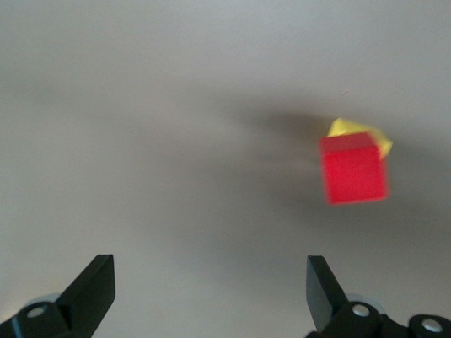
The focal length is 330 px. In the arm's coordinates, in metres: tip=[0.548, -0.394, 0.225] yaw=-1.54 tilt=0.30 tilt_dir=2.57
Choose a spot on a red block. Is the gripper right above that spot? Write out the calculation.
Red block: at (353, 165)
Spot straight below the gripper: (256, 128)
Offset right in the picture ≈ 0.093 m
Offset up in the picture ≈ -0.003 m
Picture right, in the arm's axes = (cos(yaw), sin(yaw)) = (cos(-1.54), sin(-1.54)) = (0.031, -1.000)
Picture up, in the arm's axes = (-sin(yaw), cos(yaw)) = (1.000, 0.031)
Move = offset right × picture right + offset up × picture up = 0.093 × (0.031, -1.000) + (-0.003) × (1.000, 0.031) = (0.000, -0.093) m
Target = tip + move = (0.548, -0.394) + (0.000, -0.093) = (0.548, -0.487) m
Length of the move = √(0.000² + (-0.093)²) = 0.093 m
Lined up (within 0.02 m)? 0.093 ≥ 0.02, so no
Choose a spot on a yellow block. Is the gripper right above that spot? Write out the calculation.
Yellow block: at (342, 126)
Spot straight below the gripper: (256, 128)
Offset right in the picture ≈ 0.094 m
Offset up in the picture ≈ 0.008 m
Picture right, in the arm's axes = (cos(yaw), sin(yaw)) = (cos(-1.54), sin(-1.54)) = (0.031, -1.000)
Picture up, in the arm's axes = (-sin(yaw), cos(yaw)) = (1.000, 0.031)
Move = offset right × picture right + offset up × picture up = 0.094 × (0.031, -1.000) + 0.008 × (1.000, 0.031) = (0.011, -0.094) m
Target = tip + move = (0.548, -0.394) + (0.011, -0.094) = (0.559, -0.488) m
Length of the move = √(0.011² + (-0.094)²) = 0.095 m
Lined up (within 0.02 m)? 0.095 ≥ 0.02, so no
